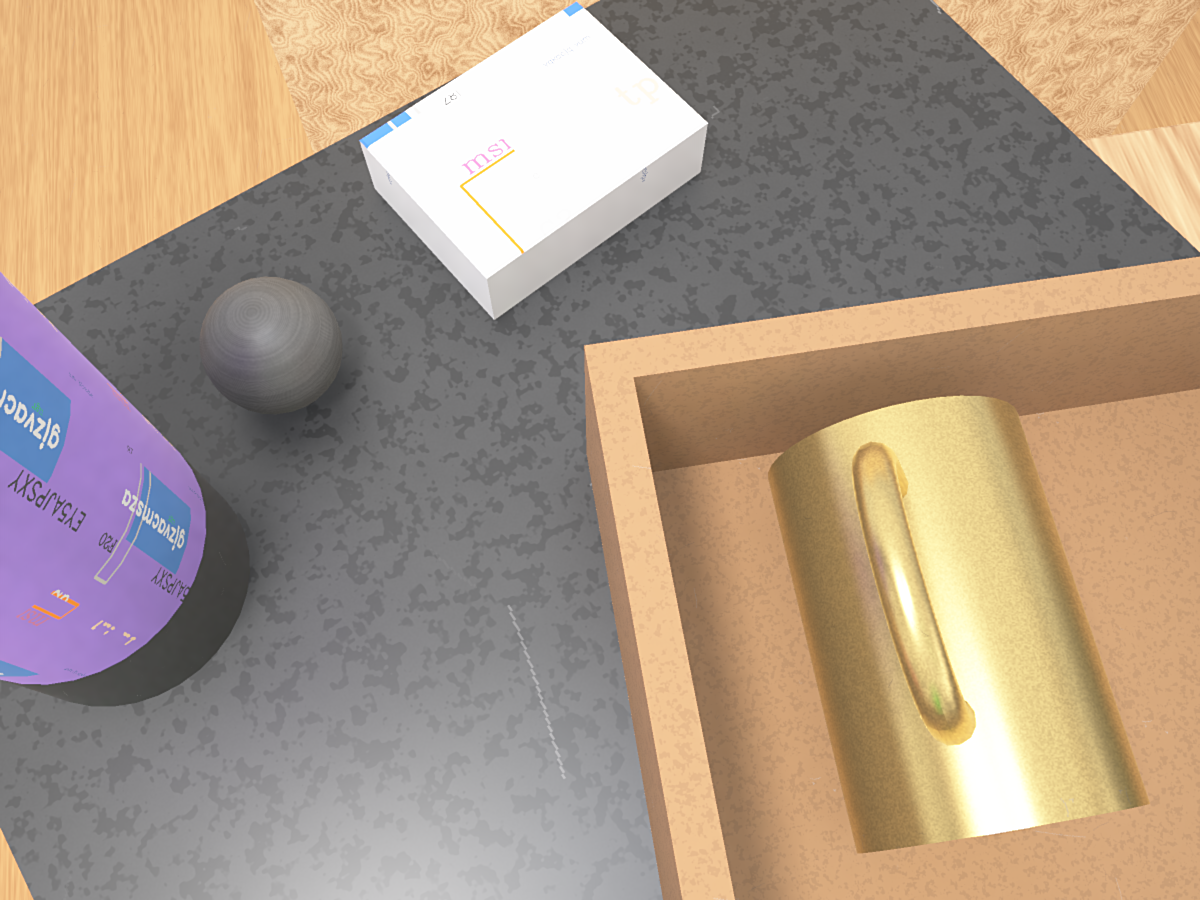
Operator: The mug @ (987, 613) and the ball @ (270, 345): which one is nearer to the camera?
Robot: the mug
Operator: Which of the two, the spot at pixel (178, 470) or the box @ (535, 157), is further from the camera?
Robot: the box @ (535, 157)
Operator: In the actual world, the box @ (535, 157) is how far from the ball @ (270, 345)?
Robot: 10.8 cm
